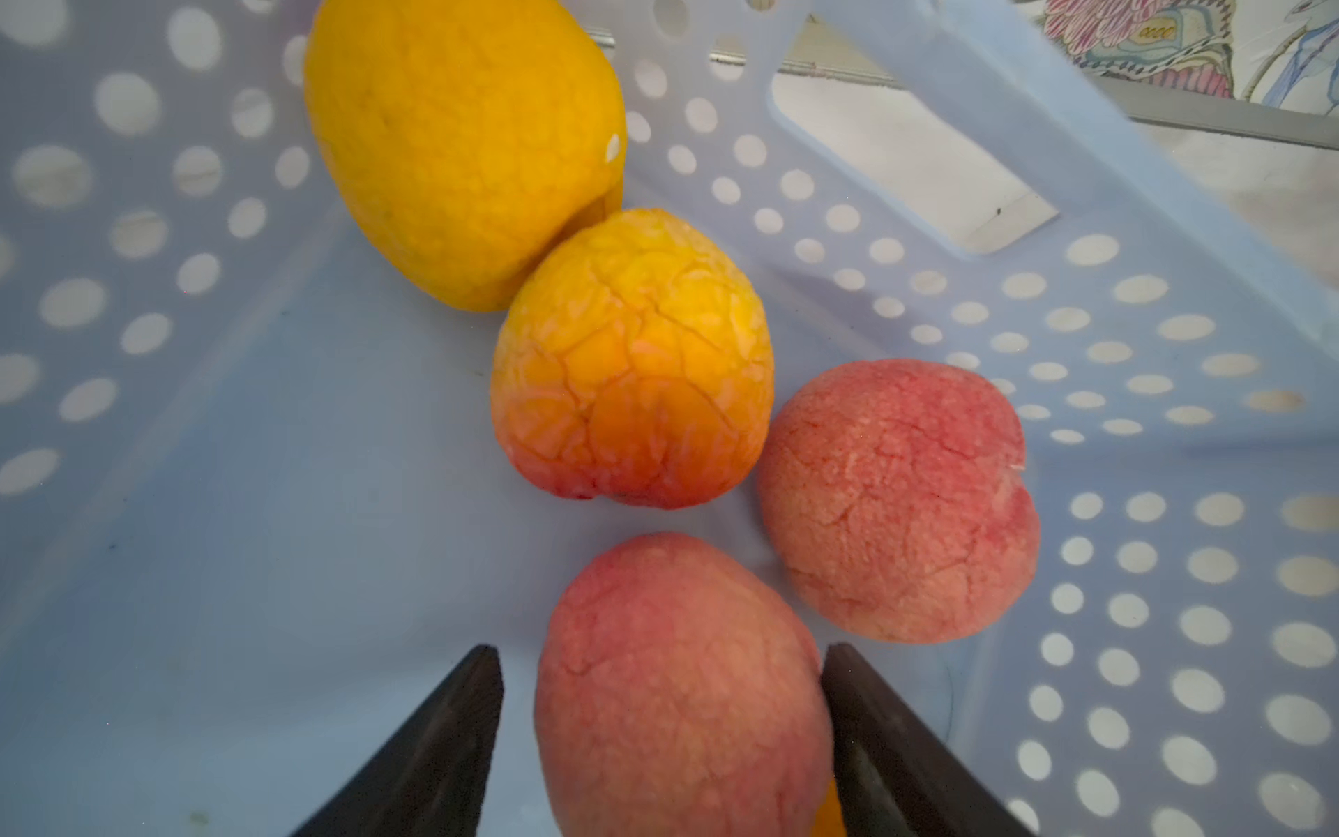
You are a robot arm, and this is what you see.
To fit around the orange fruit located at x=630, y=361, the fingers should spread 5 cm.
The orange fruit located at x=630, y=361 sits 8 cm from the camera.
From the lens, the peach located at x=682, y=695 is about 8 cm away.
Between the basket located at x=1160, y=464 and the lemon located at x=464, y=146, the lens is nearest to the lemon.
